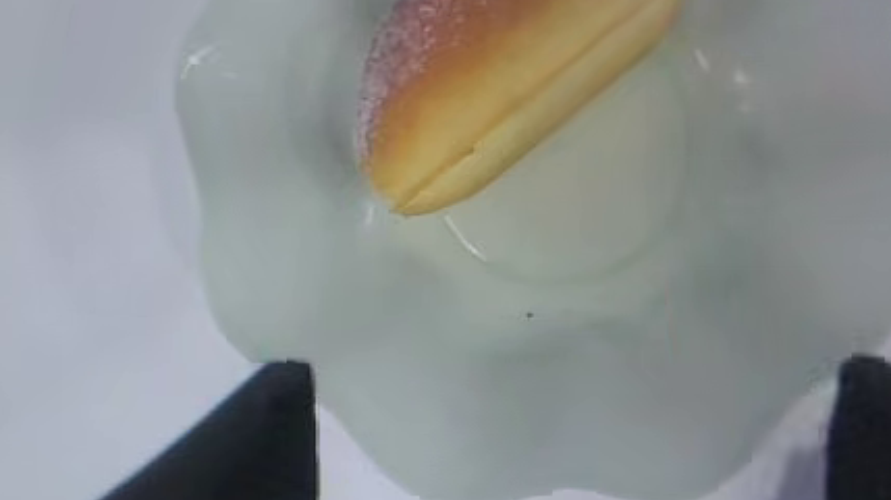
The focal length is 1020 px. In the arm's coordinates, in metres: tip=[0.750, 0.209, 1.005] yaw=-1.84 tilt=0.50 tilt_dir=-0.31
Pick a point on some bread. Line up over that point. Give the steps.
Bread: at (532, 9)
Where the gripper would land: (547, 343)
Gap right in the image ≈ -0.006 m
Gap up in the image ≈ 0.096 m
Image right, in the arm's axes = (cos(yaw), sin(yaw)) = (cos(-1.84), sin(-1.84)) = (-0.266, -0.964)
Image up, in the arm's axes = (-sin(yaw), cos(yaw)) = (0.964, -0.266)
Move = gap right × image right + gap up × image up = -0.006 × (-0.266, -0.964) + 0.096 × (0.964, -0.266) = (0.094, -0.020) m
Target = tip + move = (0.750, 0.209) + (0.094, -0.020) = (0.844, 0.189) m
Length of the move = √(0.094² + (-0.020)²) = 0.096 m
Lined up before moving (within 0.02 m)? 0.096 ≥ 0.02, so no
